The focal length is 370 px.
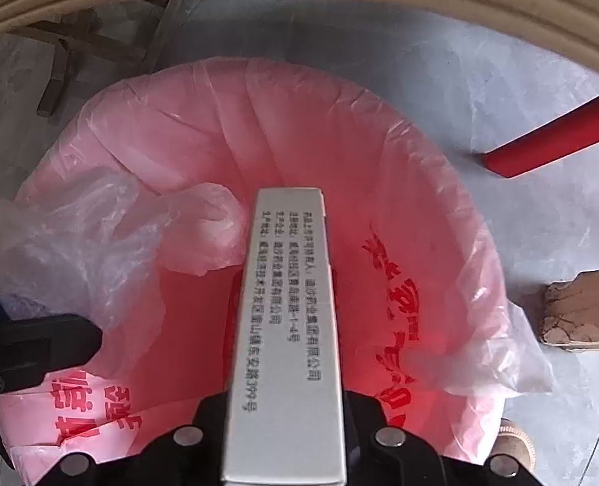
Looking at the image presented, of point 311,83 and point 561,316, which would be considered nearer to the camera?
point 311,83

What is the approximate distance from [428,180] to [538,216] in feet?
1.129

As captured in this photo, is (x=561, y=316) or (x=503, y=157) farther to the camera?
(x=503, y=157)

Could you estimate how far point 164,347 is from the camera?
0.280 metres

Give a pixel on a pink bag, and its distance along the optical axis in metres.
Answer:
(184, 137), 0.198 metres

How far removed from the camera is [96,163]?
7.43 inches

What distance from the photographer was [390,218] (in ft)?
0.588

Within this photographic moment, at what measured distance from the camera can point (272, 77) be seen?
157mm

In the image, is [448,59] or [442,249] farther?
[448,59]

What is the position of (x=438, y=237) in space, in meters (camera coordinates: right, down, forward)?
(0.054, -0.003, 0.139)

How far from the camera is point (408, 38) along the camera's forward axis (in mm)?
481

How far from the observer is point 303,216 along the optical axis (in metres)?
0.101

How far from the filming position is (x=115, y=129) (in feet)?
0.588

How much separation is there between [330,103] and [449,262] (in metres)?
0.081

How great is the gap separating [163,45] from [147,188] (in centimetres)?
46.1

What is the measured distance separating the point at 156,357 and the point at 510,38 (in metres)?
0.647

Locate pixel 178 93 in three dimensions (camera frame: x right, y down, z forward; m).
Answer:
(-0.060, -0.076, 0.170)

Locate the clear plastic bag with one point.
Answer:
[20,247]

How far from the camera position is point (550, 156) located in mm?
322
